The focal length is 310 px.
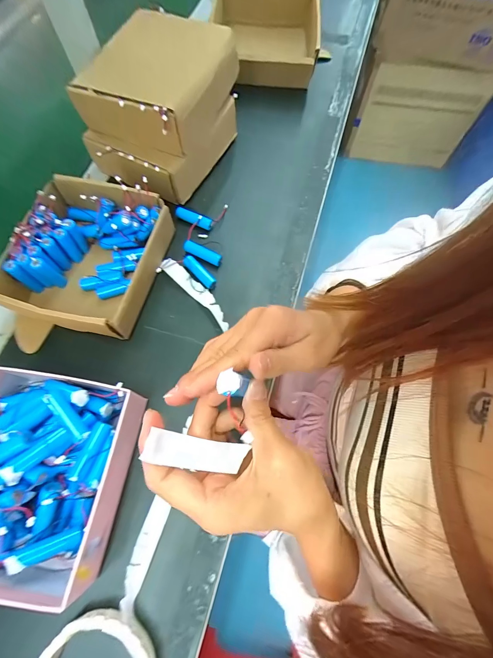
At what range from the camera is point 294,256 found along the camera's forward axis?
1.311ft

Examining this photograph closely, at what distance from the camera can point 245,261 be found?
1.288 feet

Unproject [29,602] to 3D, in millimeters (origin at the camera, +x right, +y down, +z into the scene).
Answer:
(-160, 201, 224)

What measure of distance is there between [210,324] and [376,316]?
20.4cm

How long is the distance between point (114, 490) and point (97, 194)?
32.9 cm

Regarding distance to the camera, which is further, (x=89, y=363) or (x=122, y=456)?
(x=89, y=363)

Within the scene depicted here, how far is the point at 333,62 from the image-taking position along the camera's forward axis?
56.8 cm

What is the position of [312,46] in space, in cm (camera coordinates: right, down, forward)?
(12.0, -51.6, 55.7)

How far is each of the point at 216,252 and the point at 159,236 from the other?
2.75 inches

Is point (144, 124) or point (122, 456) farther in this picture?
point (144, 124)

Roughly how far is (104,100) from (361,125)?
1.503m

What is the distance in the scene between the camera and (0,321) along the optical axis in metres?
0.356

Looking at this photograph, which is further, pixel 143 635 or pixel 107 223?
pixel 107 223

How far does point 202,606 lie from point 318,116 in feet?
2.204

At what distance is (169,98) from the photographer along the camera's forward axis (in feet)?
1.485

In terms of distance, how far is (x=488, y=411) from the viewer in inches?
5.99

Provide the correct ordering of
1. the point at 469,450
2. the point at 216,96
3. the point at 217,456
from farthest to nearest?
the point at 216,96
the point at 217,456
the point at 469,450

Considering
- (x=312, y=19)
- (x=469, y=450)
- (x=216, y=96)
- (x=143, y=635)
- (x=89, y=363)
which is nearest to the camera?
(x=469, y=450)

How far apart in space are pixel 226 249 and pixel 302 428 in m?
0.257

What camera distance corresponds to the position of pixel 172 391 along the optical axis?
0.628 feet

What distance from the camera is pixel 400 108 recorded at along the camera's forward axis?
4.521ft

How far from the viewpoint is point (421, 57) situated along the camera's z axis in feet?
3.869

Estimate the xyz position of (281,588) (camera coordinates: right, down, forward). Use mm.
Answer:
(34, 252, 296)
